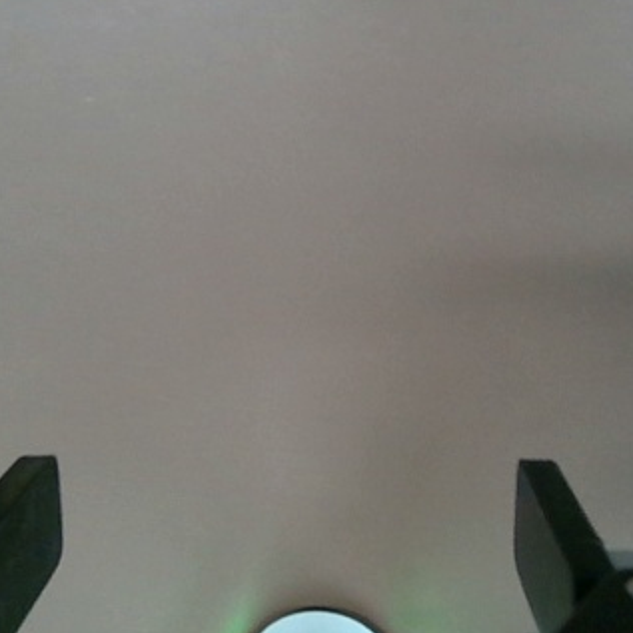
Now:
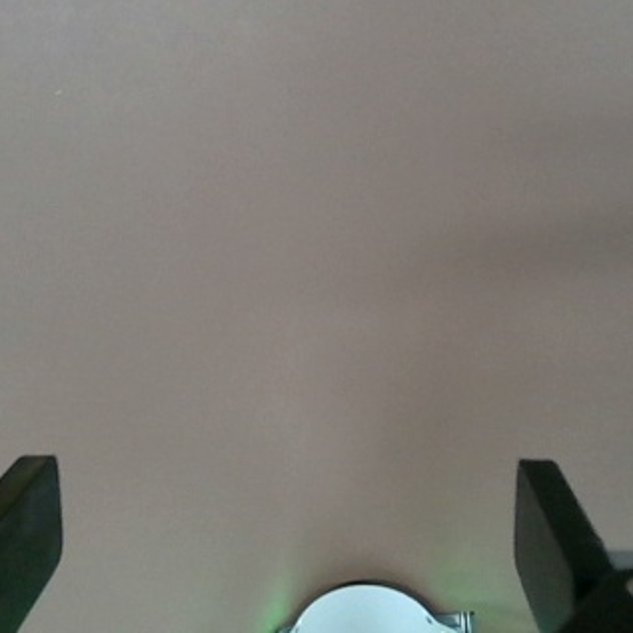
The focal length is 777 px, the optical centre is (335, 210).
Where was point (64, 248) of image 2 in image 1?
[75, 250]
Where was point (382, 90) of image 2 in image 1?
[403, 137]
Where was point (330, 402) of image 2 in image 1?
[314, 430]
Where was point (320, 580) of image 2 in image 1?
[282, 601]
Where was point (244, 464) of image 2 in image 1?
[223, 479]
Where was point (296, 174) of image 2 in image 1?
[310, 207]
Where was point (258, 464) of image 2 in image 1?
[237, 481]
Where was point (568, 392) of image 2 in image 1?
[546, 448]
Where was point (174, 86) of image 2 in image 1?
[202, 108]
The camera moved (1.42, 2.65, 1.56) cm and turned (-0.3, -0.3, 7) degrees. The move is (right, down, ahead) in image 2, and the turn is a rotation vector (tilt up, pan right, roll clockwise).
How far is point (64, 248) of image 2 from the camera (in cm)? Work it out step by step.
In image 1: (75, 250)
Lens distortion: small
Corrected for the turn = (75, 250) rotated by (0.3, 0.3, -7) degrees = (86, 277)
Parallax in y = 277 − 248 = 29 px
Pixels from centre = 277 − 210 = 67 px
Depth = (focal length × move down − pixels from centre × move ahead) / parallax = (777 × 2.65 − 67 × 1.56) / 29 = (2059.05 − 104.52) / 29 = 1954.53 / 29 = 67.4 cm
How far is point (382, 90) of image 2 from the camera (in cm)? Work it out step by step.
In image 1: (403, 137)
Lens distortion: small
Corrected for the turn = (403, 137) rotated by (0.3, 0.3, -7) degrees = (397, 125)
Parallax in y = 125 − 90 = 35 px
Pixels from centre = 125 − 210 = -85 px
Depth = (focal length × move down − pixels from centre × move ahead) / parallax = (777 × 2.65 − (-85) × 1.56) / 35 = (2059.05 − (-132.6)) / 35 = 2191.65 / 35 = 62.6 cm
